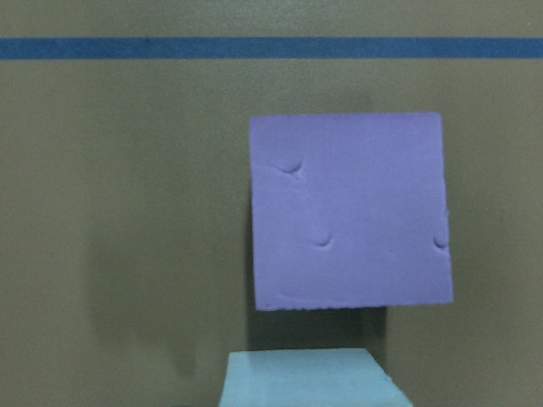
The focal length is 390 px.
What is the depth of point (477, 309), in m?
0.181
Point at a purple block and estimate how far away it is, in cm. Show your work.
Pixel: (351, 215)
Edge pixels: (348, 114), (354, 307)
Size in the image = √((354 - 348)² + (307 - 114)²) = 193 px
Actual size ≈ 6.0 cm
Depth = focal length · actual size / size in the image = 390 · 6.0 / 193 = 12.1 cm
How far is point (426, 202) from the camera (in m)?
0.122
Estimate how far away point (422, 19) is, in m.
0.186
